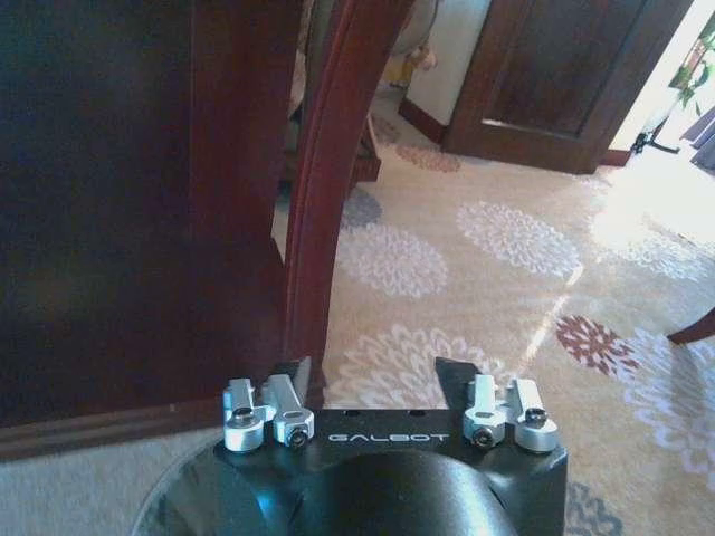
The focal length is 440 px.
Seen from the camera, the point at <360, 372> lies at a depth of 88.1 cm.
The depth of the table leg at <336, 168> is 56.2 cm.
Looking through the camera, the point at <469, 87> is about 187.6 cm away.
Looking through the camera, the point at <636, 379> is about 104.3 cm away.
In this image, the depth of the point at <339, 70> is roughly 46.6 cm.
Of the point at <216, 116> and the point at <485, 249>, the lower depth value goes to the point at <216, 116>.
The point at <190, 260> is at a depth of 90.7 cm.
